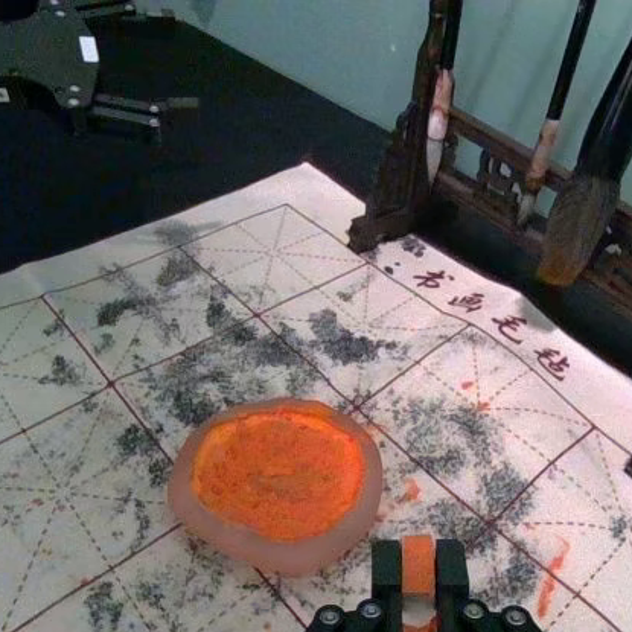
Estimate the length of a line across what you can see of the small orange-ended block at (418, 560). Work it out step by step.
Real span ≈ 1.5 cm
Edge pixels: (418, 536), (418, 594)
Span in pixels = 594 - 536 = 58 px
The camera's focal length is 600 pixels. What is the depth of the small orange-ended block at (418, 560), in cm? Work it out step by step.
Distance from the camera = focal length * real span / span in pixels = 600 * 1.5 / 58 = 15.5 cm
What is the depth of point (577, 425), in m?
0.34
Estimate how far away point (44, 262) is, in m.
0.41
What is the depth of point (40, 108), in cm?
34.1
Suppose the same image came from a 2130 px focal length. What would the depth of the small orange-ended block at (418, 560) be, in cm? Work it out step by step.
Distance from the camera = focal length * real span / span in pixels = 2130 * 1.5 / 58 = 55.1 cm
